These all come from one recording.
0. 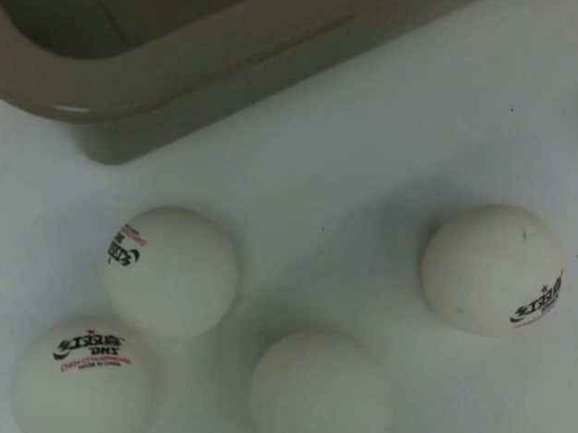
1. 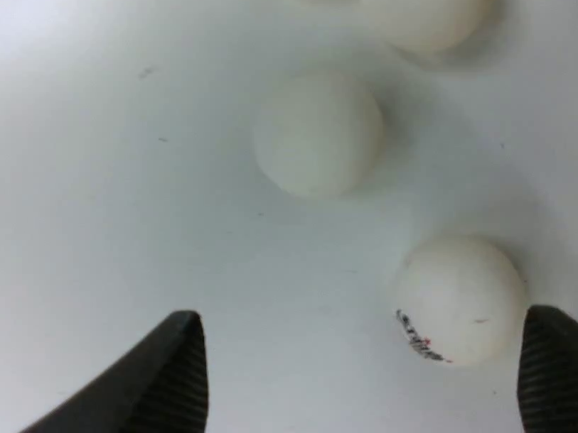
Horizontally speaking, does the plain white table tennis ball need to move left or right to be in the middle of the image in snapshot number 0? right
